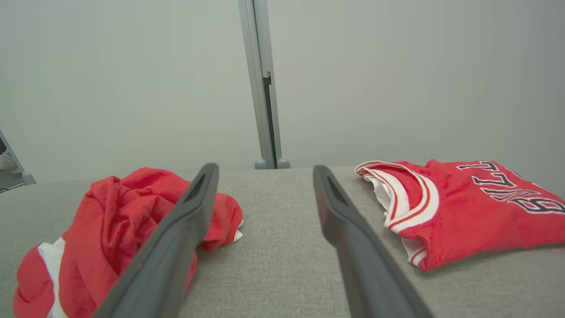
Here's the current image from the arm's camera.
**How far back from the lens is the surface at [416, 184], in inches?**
The surface at [416, 184] is at a depth of 12.0 in.

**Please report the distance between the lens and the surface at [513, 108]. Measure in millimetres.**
The estimated depth of the surface at [513, 108] from the camera is 601 mm.

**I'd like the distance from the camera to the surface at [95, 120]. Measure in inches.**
Looking through the camera, the surface at [95, 120] is about 28.8 in away.

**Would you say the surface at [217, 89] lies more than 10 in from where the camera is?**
yes

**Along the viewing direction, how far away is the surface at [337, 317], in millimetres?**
The camera sees the surface at [337, 317] at a depth of 197 mm.

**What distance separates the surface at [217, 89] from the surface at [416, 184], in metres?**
A string stretched from the surface at [217, 89] to the surface at [416, 184] would measure 0.539 m.

